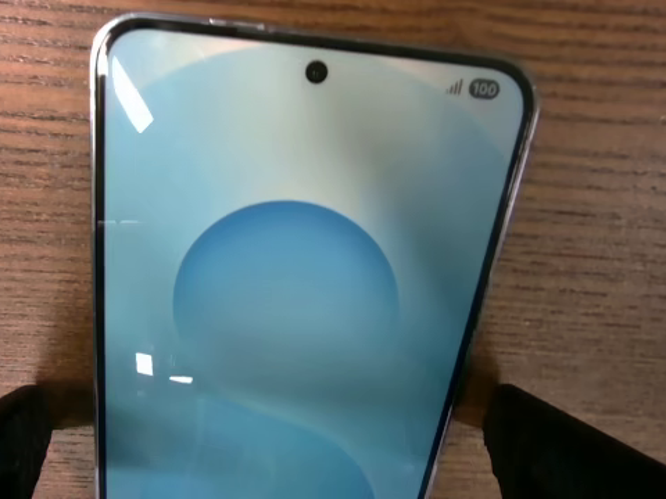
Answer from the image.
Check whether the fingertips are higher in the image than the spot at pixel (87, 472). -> Yes.
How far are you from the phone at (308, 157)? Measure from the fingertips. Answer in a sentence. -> The fingertips are 5.3 cm from the phone.
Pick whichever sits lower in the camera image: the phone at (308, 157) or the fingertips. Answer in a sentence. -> In the camera image, the fingertips appear lower than the phone at (308, 157).
